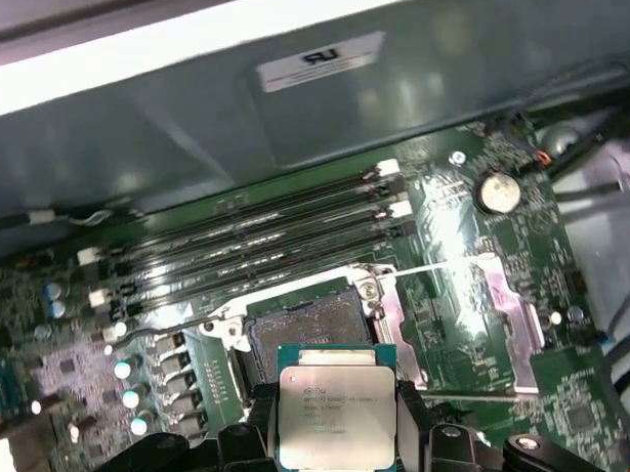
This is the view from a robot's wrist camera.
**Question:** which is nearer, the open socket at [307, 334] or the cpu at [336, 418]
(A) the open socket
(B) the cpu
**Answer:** B

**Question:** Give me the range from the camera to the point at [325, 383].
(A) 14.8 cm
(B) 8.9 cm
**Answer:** A

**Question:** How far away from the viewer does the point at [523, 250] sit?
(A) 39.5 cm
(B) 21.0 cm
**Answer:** B

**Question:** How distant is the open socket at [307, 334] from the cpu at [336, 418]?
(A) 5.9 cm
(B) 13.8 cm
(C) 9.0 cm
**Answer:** A

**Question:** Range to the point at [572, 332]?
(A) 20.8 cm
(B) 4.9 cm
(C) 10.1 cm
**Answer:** A

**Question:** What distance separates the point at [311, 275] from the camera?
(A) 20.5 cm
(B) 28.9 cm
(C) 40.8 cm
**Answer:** A

